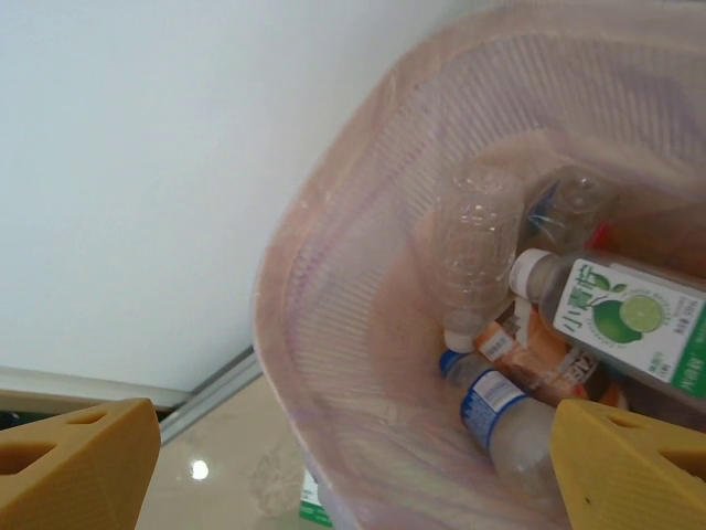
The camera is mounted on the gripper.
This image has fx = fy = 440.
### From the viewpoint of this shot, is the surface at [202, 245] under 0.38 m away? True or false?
False

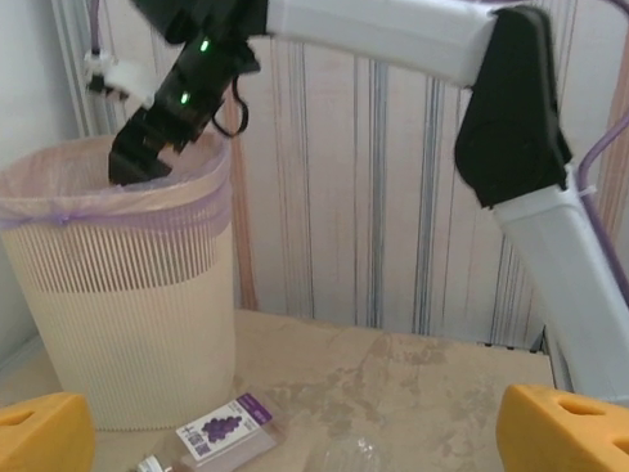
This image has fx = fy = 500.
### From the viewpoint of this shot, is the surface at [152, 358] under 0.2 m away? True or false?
False

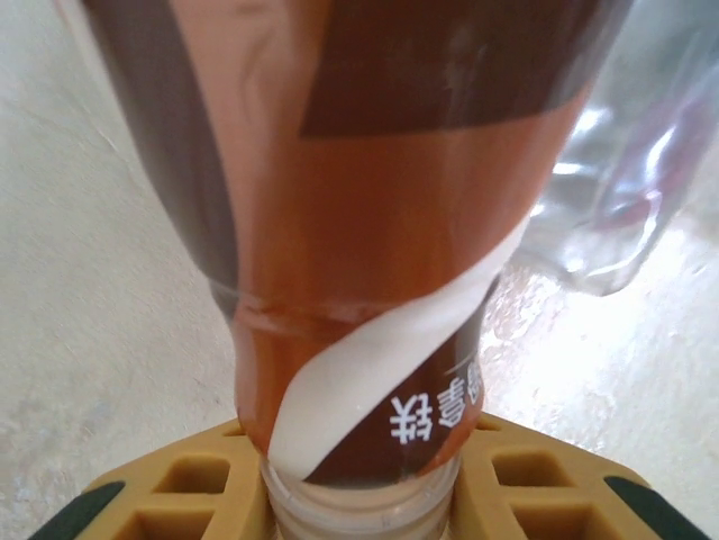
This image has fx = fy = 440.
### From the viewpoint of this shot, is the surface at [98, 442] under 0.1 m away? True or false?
False

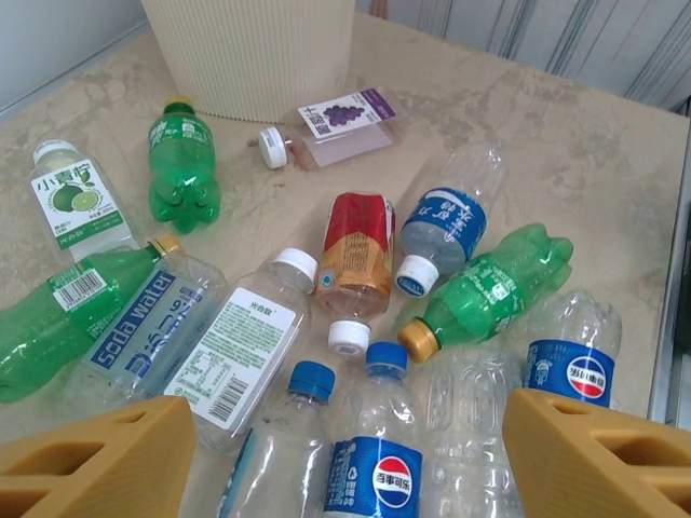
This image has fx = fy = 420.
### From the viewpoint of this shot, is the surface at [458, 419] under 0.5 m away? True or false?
True

